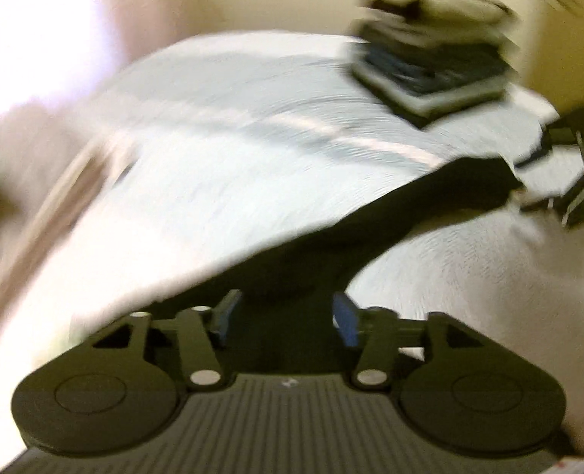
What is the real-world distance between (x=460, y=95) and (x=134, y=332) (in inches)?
21.58

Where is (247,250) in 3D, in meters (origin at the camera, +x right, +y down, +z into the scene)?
(-0.046, 0.014, 0.292)

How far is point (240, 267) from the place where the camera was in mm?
262

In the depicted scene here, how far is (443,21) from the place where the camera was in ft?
1.04

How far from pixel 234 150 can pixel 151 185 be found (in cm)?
13.6

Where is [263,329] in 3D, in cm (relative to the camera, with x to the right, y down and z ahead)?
(-2.4, 7.5, 22.0)

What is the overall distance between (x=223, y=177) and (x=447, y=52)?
42.1 centimetres

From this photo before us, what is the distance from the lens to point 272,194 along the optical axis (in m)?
0.34

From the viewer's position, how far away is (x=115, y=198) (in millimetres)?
379

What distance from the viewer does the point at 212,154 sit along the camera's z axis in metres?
0.40

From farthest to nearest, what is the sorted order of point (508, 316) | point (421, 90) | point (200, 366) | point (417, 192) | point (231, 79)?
1. point (231, 79)
2. point (421, 90)
3. point (417, 192)
4. point (508, 316)
5. point (200, 366)

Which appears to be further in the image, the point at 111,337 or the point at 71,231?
the point at 71,231

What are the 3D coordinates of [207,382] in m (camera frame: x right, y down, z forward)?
(-0.021, 0.036, 0.060)

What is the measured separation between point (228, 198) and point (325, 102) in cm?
26.0

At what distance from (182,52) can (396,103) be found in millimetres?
819

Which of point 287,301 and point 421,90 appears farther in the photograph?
point 421,90

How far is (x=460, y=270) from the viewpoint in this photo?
0.25 meters

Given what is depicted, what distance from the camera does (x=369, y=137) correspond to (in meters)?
0.38

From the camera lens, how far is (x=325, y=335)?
0.700 ft

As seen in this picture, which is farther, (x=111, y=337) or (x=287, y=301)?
(x=287, y=301)

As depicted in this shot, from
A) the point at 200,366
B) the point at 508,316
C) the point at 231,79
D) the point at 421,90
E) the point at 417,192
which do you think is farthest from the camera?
the point at 231,79

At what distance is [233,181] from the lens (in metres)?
0.36

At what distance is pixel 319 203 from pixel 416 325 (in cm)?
24.2
